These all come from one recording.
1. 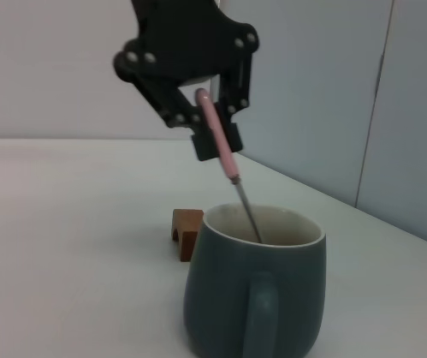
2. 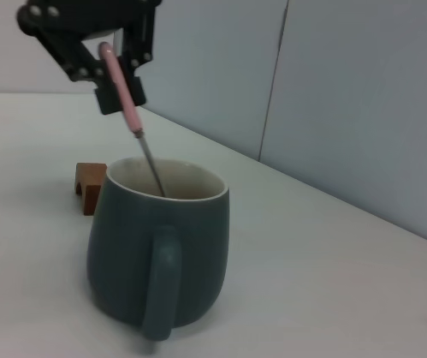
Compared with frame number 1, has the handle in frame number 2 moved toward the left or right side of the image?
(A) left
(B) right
(A) left
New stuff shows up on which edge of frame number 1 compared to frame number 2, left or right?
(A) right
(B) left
(B) left
